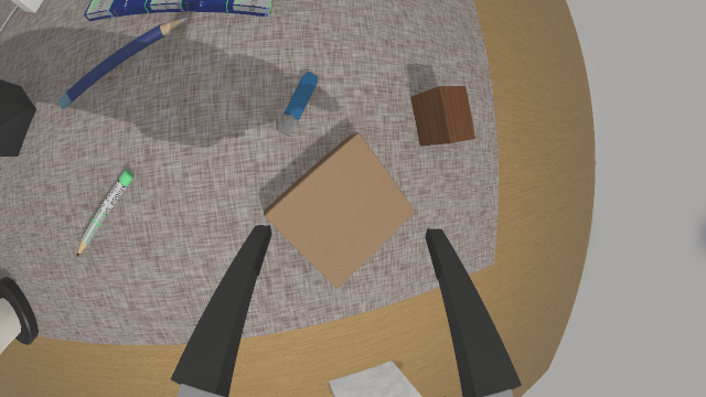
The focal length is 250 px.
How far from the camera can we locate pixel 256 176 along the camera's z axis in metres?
0.195

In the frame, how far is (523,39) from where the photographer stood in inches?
63.46

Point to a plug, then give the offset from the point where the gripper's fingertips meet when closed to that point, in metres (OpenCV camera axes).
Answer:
(298, 103), offset (-0.041, -0.092, 0.065)

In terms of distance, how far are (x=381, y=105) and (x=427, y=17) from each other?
13.9 cm

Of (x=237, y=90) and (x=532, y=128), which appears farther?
(x=532, y=128)

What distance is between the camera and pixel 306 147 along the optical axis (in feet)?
0.679

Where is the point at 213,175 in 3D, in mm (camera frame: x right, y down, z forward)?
(-112, -18, 182)

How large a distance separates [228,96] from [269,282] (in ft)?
0.538

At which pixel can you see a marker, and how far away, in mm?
(116, 61), 123 mm

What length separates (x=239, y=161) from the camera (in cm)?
18.9

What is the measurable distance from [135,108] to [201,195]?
0.100m

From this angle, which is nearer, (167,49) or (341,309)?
(167,49)

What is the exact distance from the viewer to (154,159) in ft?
0.527

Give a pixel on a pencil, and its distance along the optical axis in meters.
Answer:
[105, 208], 0.138 meters

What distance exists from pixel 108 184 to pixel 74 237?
73mm

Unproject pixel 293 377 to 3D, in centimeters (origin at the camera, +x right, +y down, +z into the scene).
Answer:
(-34.6, 105.2, 119.5)

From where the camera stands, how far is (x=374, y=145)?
22.9 cm

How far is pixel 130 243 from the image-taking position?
0.157 meters

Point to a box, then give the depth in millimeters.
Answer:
(341, 210), 201 millimeters

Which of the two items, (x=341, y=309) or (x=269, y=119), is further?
(x=341, y=309)

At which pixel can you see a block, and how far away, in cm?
(442, 116), 20.4 cm

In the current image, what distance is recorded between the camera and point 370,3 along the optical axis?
20.9 centimetres
